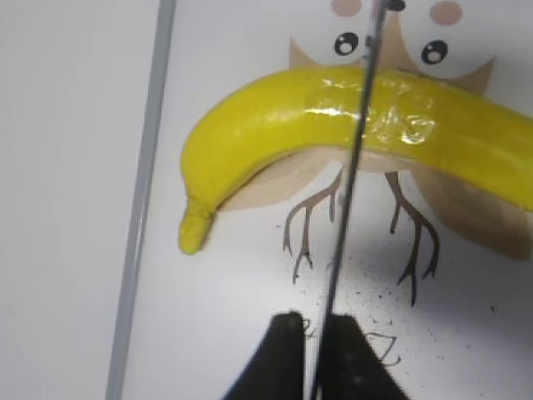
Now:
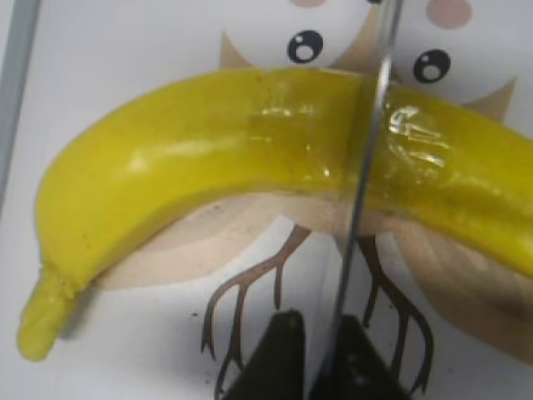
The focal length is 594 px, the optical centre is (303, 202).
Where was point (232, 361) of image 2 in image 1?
[303, 257]
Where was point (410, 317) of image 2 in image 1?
[423, 226]
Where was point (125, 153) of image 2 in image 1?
[232, 125]
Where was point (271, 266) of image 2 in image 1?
[327, 194]
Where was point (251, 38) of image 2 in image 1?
[310, 41]
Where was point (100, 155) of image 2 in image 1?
[217, 127]
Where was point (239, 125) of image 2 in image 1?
[299, 105]
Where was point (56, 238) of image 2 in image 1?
[195, 178]
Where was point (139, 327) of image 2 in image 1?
[245, 235]
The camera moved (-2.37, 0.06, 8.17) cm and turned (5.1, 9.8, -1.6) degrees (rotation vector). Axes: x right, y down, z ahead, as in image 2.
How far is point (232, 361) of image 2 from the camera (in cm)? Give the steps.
Same point in image 1: (303, 257)
Lens distortion: small
Without the rotation = (303, 257) rotated by (-5.1, -9.8, 1.6) degrees = (197, 311)
Shift in y = 311 - 361 = -50 px
Pixels from centre = 311 - 202 = 109 px
Depth = (focal length × move down - pixels from centre × move ahead) / shift = (594 × 0.06 - 109 × 8.17) / (-50) = (35.64 - 890.53) / (-50) = -854.89 / (-50) = 17.1 cm
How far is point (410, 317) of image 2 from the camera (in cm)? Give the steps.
Same point in image 1: (423, 226)
Lens distortion: small
Without the rotation = (423, 226) rotated by (-5.1, -9.8, 1.6) degrees = (319, 280)
Shift in x = 319 - 410 = -91 px
Pixels from centre = 319 - 303 = 16 px
Depth = (focal length × move right - pixels from centre × move ahead) / shift = (594 × (-2.37) - 16 × 8.17) / (-91) = (-1407.78 - 130.72) / (-91) = -1538.5 / (-91) = 16.9 cm
